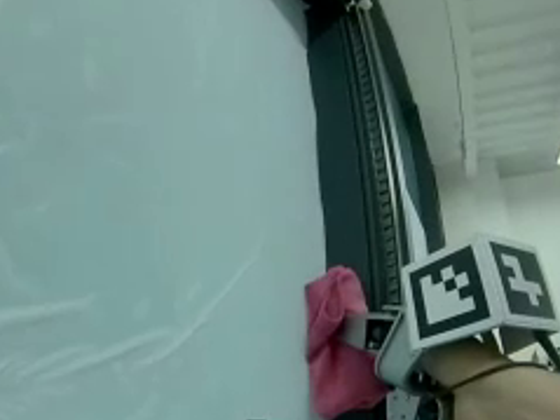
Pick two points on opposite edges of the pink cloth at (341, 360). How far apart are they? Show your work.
True size ≈ 13.4 cm
Opposite edges: (322, 277), (352, 408)
Size in the image = √((352 - 322)² + (408 - 277)²) = 134 px
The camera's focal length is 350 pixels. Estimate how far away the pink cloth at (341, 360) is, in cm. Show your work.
Distance from the camera = focal length · true size / size in the image = 350 · 13.4 / 134 = 35.0 cm
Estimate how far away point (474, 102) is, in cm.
206.0
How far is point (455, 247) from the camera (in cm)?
21.6
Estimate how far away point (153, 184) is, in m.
0.203
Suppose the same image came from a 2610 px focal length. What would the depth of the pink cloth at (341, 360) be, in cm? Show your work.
Distance from the camera = focal length · true size / size in the image = 2610 · 13.4 / 134 = 261.0 cm
